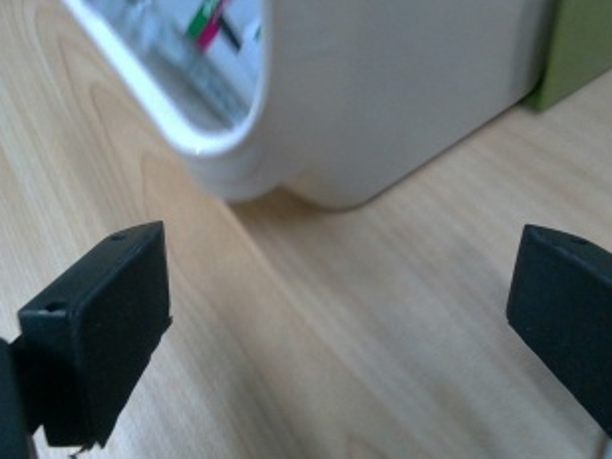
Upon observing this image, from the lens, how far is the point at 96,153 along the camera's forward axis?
6.84 inches

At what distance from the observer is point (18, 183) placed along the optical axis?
0.545 feet

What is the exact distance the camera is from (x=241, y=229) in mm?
150

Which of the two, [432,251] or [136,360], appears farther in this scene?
[432,251]

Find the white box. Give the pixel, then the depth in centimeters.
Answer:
(372, 100), 11.3 centimeters

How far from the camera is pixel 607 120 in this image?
6.96 inches

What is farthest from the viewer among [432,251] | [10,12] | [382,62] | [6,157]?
[10,12]

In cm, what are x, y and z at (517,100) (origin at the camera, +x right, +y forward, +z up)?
(8.5, 17.4, 5.2)

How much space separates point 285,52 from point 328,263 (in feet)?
0.248

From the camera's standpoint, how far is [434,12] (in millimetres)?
104

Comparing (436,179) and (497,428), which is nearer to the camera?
(497,428)

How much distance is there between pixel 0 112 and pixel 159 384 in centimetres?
15.4

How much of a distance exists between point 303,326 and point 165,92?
0.249 feet

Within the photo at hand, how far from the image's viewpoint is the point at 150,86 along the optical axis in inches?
4.21

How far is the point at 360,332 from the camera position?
0.129 m

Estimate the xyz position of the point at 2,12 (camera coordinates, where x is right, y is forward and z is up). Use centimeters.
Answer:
(-17.3, 24.0, 12.4)

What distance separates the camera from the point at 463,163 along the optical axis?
16.5 centimetres

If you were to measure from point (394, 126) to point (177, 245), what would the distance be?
81 millimetres
